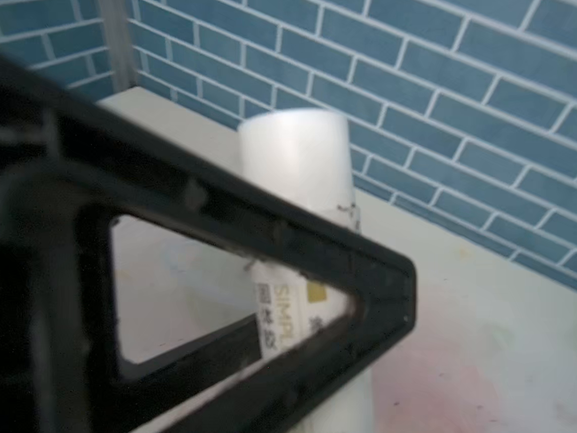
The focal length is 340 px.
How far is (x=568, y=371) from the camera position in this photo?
0.368 metres

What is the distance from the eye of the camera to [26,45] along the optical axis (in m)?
0.605

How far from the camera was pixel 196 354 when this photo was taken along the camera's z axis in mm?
88

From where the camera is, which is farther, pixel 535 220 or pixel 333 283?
pixel 535 220

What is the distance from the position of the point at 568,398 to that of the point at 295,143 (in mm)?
473

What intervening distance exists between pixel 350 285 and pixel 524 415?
0.403 meters

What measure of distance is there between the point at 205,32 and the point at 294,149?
0.619m

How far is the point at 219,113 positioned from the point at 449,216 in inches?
17.80

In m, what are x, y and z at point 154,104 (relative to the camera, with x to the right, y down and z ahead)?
(-0.239, -0.186, 0.688)

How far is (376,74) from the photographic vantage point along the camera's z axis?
0.506 meters

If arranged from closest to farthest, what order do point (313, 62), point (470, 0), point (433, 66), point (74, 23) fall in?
point (470, 0) → point (433, 66) → point (313, 62) → point (74, 23)

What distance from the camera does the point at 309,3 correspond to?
1.672 feet

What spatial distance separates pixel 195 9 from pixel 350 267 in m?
0.640

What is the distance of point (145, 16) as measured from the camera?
0.656 meters

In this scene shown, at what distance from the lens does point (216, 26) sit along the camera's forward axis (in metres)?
0.599

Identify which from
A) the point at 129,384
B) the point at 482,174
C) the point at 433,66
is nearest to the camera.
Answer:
the point at 129,384

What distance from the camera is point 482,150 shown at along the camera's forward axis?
1.567 ft

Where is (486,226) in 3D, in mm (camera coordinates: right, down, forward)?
(323, 16, 525)

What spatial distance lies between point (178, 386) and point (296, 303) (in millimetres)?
44

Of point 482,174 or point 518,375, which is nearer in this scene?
point 518,375

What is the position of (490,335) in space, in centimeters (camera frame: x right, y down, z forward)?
(25.7, 14.1, 39.5)

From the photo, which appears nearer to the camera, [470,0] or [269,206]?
[269,206]

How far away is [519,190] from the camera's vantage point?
0.476 meters
